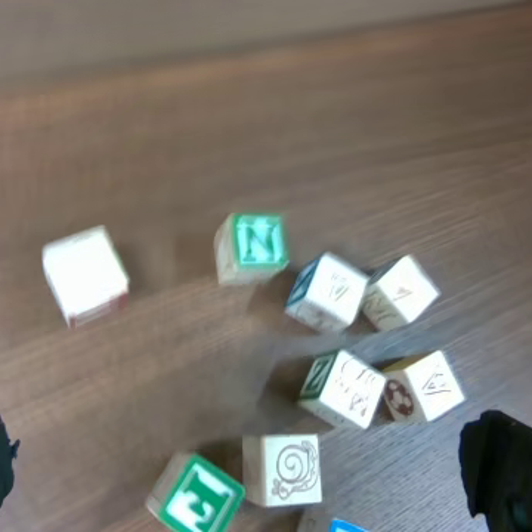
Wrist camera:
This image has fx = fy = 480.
**Along the gripper's forward direction, how far do the fingertips have left to the plain pale cube at (x=86, y=275)? Roughly is fine. Don't use digits.**
Thirteen centimetres

**Should the TCP slide left or right to align with the plain pale cube at (x=86, y=275)?**
Left

**how far in front of the tool tip is the green-printed cube at (x=250, y=243), along the approach
Roughly is fine. Don't use digits.**
Sixteen centimetres

**If the jaws kept going straight ahead, would they pass within 4.3 centimetres of the green-printed cube at (x=250, y=243)?**
Yep

